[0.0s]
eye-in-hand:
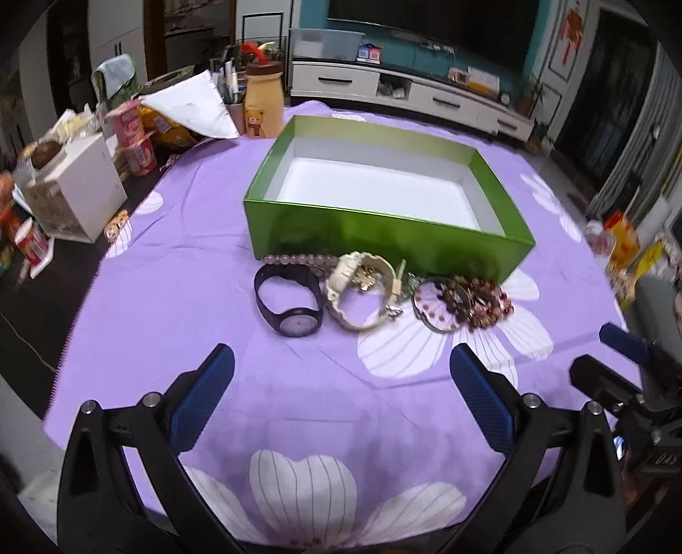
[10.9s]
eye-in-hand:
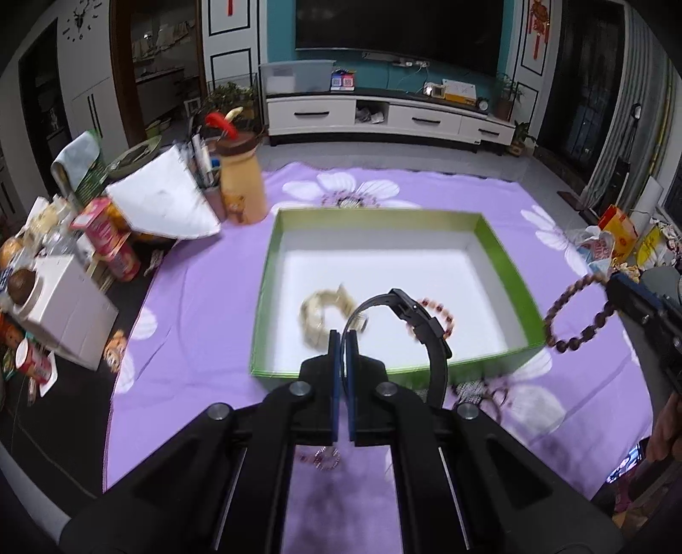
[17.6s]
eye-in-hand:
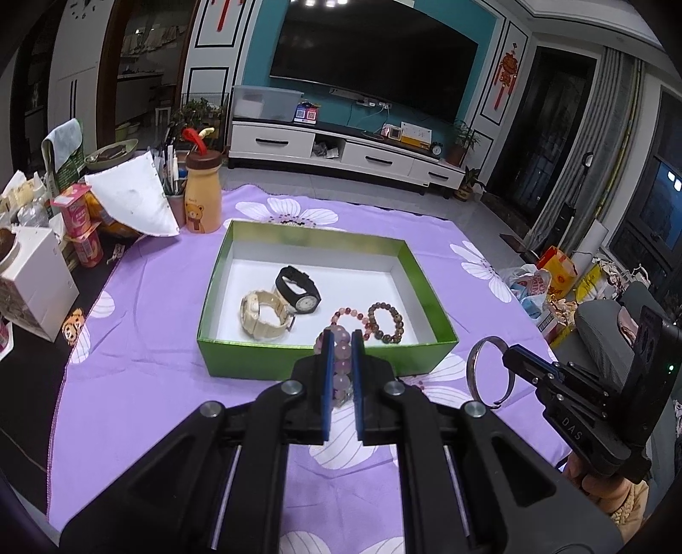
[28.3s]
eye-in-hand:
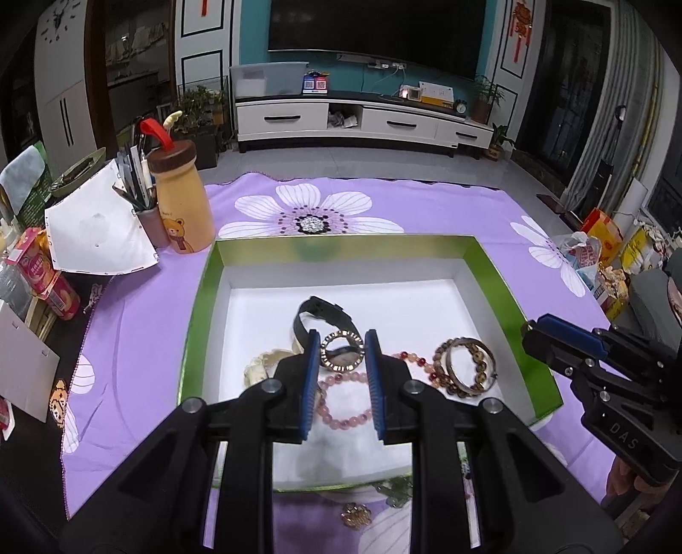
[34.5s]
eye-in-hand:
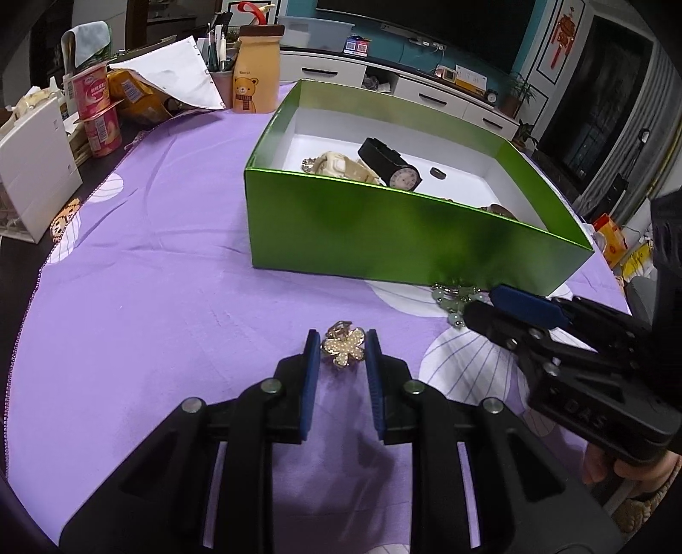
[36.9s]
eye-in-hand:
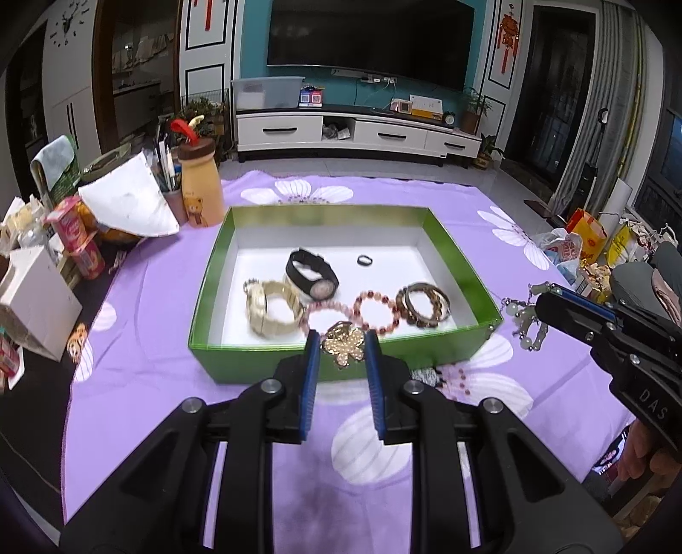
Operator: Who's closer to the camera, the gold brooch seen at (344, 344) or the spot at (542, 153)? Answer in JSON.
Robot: {"value": "gold brooch seen at (344, 344)"}
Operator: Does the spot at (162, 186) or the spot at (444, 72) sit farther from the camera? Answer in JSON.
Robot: {"value": "spot at (444, 72)"}
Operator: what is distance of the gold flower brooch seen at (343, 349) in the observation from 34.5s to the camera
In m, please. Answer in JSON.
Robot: {"value_m": 0.12}
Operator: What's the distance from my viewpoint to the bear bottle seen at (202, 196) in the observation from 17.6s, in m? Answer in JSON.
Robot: {"value_m": 0.38}
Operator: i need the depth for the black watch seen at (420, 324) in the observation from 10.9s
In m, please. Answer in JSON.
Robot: {"value_m": 0.12}
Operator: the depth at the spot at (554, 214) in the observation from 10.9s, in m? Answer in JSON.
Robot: {"value_m": 1.33}
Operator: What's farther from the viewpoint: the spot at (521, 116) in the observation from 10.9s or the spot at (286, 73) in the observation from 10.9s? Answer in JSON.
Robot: {"value": "spot at (521, 116) in the observation from 10.9s"}
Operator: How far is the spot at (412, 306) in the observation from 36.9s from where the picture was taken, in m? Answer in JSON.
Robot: {"value_m": 0.29}
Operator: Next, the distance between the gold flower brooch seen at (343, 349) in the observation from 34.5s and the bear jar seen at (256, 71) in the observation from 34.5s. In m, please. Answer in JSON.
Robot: {"value_m": 0.35}
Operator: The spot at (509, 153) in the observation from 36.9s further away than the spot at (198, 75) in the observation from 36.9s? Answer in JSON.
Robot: {"value": true}
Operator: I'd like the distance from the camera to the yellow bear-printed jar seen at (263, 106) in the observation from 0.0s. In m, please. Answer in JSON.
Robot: {"value_m": 0.36}
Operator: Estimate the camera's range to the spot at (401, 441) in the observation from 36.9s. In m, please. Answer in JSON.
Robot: {"value_m": 0.07}
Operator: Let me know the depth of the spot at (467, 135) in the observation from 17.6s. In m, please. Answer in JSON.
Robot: {"value_m": 2.08}
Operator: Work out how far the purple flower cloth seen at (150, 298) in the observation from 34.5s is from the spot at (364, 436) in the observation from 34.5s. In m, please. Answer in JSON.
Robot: {"value_m": 0.15}
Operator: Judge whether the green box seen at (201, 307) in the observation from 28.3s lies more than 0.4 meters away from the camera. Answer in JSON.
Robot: {"value": false}
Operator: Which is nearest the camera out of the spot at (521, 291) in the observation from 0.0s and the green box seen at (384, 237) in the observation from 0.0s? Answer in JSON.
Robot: {"value": "green box seen at (384, 237) in the observation from 0.0s"}
